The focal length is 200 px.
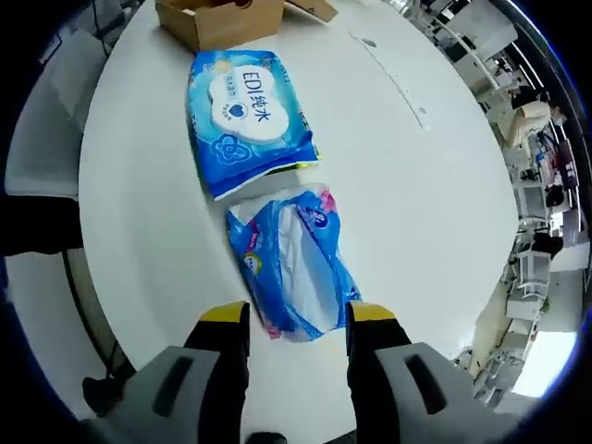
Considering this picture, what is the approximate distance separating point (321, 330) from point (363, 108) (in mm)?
287

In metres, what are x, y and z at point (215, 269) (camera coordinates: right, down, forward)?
(-0.082, 0.052, 0.180)

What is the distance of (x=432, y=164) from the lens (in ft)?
0.87

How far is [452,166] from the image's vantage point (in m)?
0.28

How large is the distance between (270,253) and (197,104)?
0.16m

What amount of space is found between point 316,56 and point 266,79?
155 millimetres

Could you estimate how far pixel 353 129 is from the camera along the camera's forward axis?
23.5cm

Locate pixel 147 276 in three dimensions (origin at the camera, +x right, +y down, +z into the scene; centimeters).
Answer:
(-16.4, 6.3, 16.1)

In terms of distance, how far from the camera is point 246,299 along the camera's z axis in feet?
0.60

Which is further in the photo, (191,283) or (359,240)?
(359,240)

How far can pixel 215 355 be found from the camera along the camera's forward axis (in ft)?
0.18

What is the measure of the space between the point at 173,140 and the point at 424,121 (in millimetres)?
408

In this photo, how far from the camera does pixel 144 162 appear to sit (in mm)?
173

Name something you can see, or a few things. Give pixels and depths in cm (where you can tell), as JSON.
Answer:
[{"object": "blue wipes pack", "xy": [250, 112], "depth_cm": 16.1}, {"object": "box", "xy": [217, 20]}, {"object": "soft blue tissue packet", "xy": [294, 264], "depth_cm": 13.8}]

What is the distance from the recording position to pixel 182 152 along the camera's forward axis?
186 millimetres

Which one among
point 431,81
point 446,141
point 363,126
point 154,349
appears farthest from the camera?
point 431,81

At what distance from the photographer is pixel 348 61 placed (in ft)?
0.85

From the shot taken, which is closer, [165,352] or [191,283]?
[165,352]
